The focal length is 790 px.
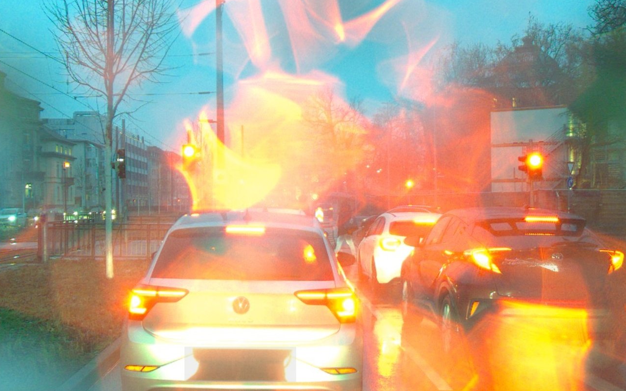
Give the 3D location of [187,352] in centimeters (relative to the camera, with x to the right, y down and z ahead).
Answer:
(-81, 96, 504)

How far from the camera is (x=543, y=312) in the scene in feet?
23.9

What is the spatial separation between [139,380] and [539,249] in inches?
159

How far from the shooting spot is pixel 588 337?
7222 millimetres

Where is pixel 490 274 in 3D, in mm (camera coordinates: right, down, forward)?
(1669, 704, 7431)

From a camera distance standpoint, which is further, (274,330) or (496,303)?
(496,303)

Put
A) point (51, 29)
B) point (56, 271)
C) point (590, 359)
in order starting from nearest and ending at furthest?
point (590, 359) → point (51, 29) → point (56, 271)

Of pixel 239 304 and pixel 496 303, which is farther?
pixel 496 303

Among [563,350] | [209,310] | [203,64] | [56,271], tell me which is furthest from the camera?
[203,64]

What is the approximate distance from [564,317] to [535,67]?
7.26 ft

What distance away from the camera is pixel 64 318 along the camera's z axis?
956 cm

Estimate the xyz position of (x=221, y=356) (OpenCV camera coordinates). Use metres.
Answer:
(-0.59, 0.99, 5.05)

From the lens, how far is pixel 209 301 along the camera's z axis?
201 inches

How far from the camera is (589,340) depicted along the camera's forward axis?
7.19m

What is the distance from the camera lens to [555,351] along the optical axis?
7261 mm

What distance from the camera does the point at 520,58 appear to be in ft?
24.0

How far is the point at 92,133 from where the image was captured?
14.4 m

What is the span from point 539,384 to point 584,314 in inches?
29.2

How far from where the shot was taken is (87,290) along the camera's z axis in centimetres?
1289

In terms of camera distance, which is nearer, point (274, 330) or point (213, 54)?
point (274, 330)

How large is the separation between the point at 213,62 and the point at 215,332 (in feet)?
89.4

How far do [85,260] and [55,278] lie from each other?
532 centimetres

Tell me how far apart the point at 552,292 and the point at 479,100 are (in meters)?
1.83
